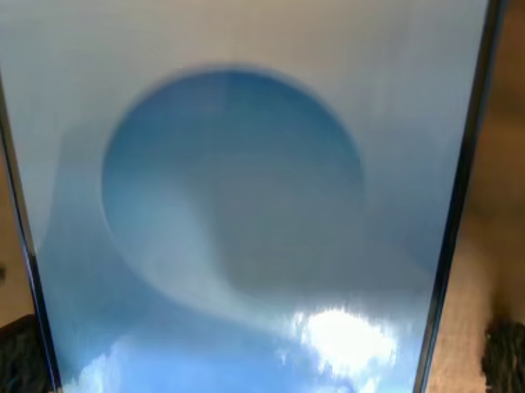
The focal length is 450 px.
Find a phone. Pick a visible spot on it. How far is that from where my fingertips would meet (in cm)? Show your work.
Where the fingertips would meet: pixel (270, 343), depth ≈ 9.5 cm
Phone: pixel (238, 74), depth ≈ 6.8 cm
Forward = object depth − fingertip depth = 6.8 − 9.5 = -2.7 cm
Right of the fingertips ≈ -0.4 cm
Down from the fingertips ≈ -5.0 cm
Total distance = √(forward² + right² + down²) = √((-2.7)² + (-0.4)² + (-5.0)²) = 5.7 cm
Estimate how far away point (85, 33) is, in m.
0.066
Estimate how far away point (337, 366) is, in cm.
8.8
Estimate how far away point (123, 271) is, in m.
0.081
